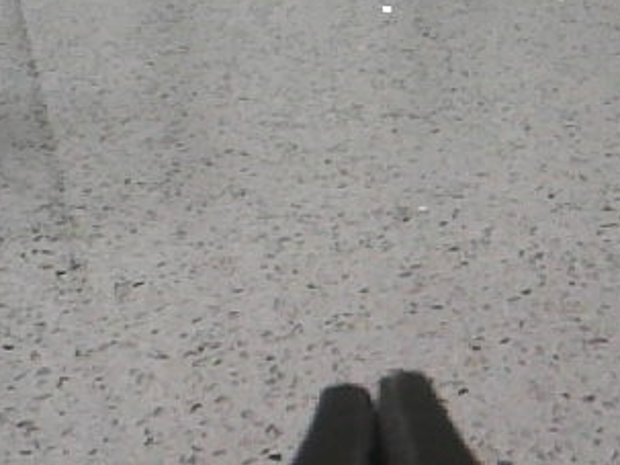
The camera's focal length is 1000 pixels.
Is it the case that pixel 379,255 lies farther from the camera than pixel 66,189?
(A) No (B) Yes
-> A
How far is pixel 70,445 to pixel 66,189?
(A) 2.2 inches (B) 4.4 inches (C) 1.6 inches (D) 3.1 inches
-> B
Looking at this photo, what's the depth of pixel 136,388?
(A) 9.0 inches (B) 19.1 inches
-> A
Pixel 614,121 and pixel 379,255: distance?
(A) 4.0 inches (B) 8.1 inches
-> A
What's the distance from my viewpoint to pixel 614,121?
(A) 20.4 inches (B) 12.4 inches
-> B
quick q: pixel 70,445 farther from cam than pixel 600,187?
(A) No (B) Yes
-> A
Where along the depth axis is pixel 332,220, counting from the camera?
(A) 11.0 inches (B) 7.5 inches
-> A
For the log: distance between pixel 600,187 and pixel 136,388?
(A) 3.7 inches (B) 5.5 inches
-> B
